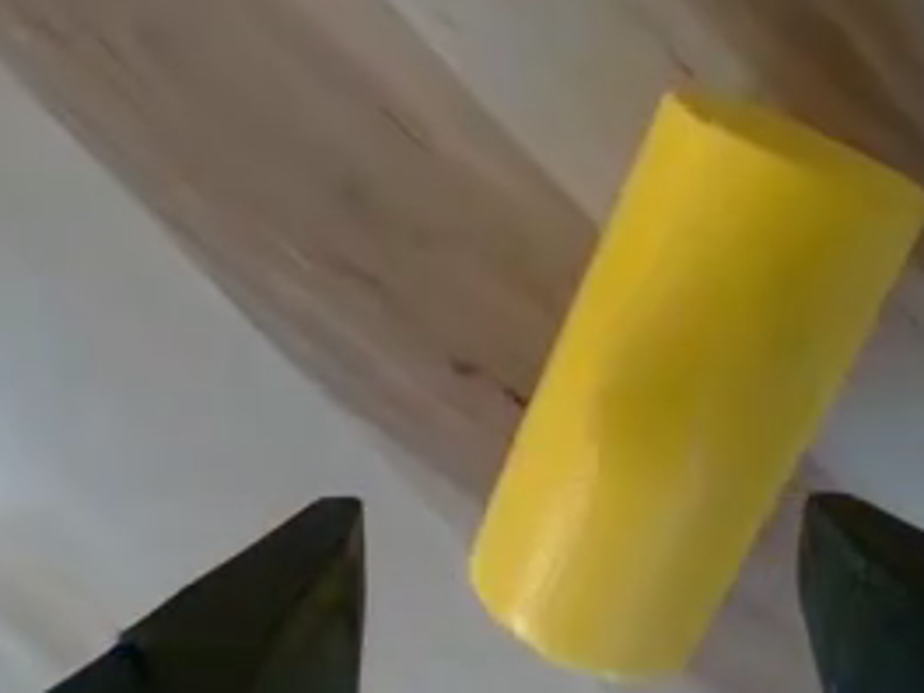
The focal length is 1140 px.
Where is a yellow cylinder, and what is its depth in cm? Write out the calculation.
Position in the image: (698, 383)
Endpoints: (553, 658), (811, 126)
Span in the image = √((811 - 553)² + (658 - 126)²) = 591 px
Actual span ≈ 6.3 cm
Distance = focal length · actual span / span in the image = 1140 · 6.3 / 591 = 12.2 cm
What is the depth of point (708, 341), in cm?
11.2
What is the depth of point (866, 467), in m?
0.138
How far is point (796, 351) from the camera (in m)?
0.111
